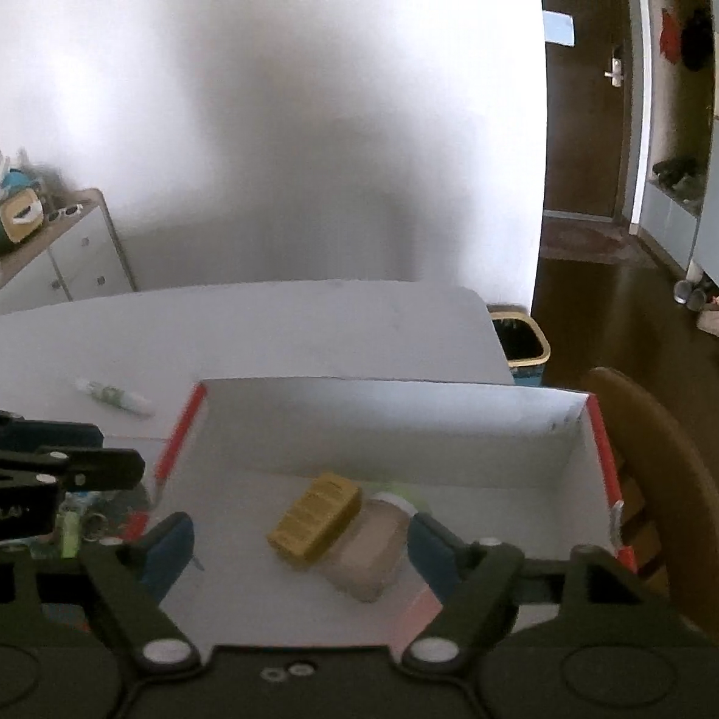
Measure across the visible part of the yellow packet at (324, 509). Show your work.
Real size ≈ 7.4 cm
Edge pixels: (282, 557), (352, 480)
Size in the image = √((352 − 282)² + (557 − 480)²) = 104 px
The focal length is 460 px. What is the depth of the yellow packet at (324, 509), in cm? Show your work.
Depth = focal length × real size ÷ size in the image = 460 × 7.4 ÷ 104 = 32.7 cm
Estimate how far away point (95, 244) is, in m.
1.142
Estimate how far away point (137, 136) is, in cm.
100.1
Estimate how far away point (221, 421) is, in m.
0.339
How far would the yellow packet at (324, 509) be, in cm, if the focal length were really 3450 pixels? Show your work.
Depth = focal length × real size ÷ size in the image = 3450 × 7.4 ÷ 104 = 245.5 cm
